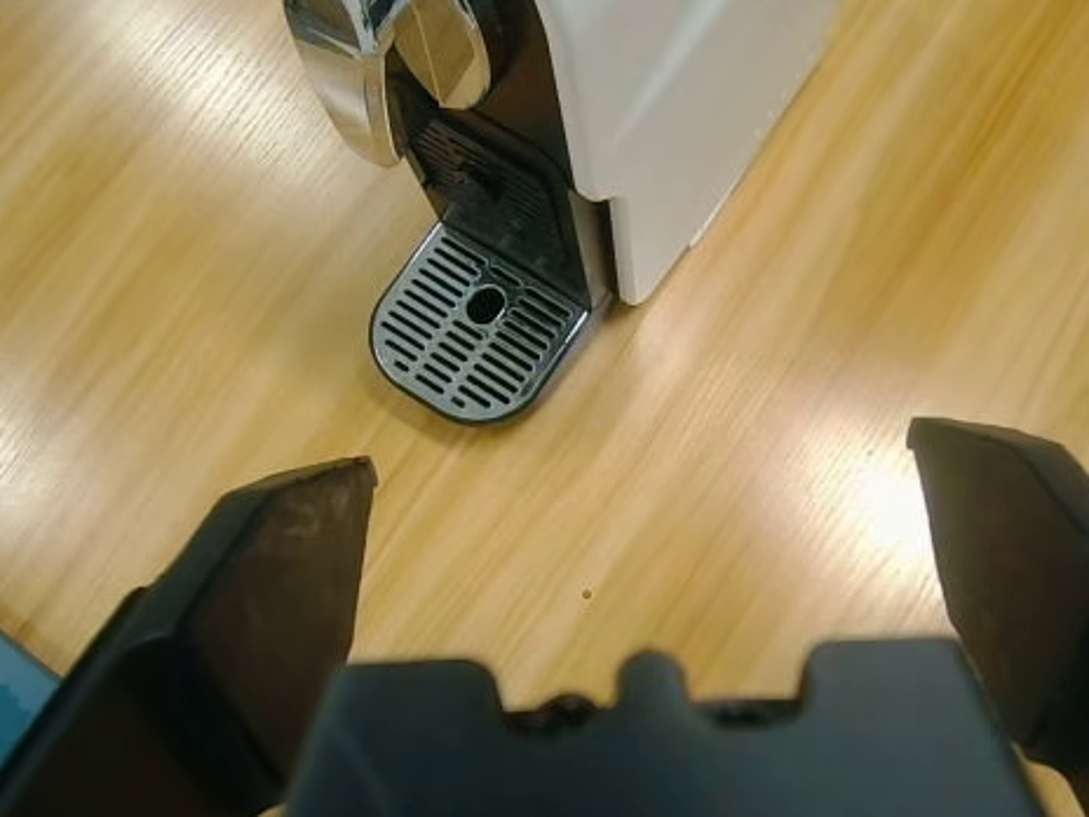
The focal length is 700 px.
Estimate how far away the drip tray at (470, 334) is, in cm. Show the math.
True size ≈ 8.5 cm
Opposite edges: (391, 287), (548, 381)
Size in the image = √((548 − 391)² + (381 − 287)²) = 183 px
Depth = focal length × true size / size in the image = 700 × 8.5 / 183 = 32.5 cm
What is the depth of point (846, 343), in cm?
33.4
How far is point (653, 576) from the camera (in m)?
0.317
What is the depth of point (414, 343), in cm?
31.2
